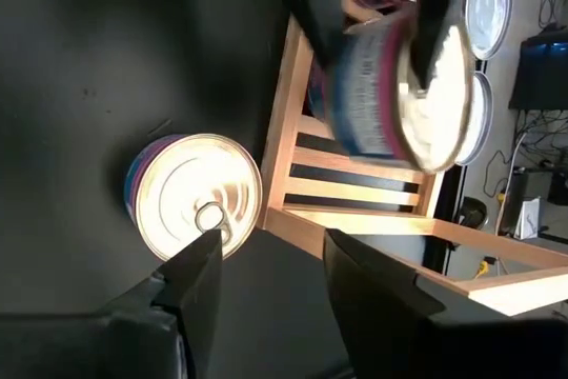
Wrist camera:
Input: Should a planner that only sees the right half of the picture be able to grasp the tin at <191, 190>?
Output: no
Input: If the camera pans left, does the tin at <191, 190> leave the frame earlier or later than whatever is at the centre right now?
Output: later
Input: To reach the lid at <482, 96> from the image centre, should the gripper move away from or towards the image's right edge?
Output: towards
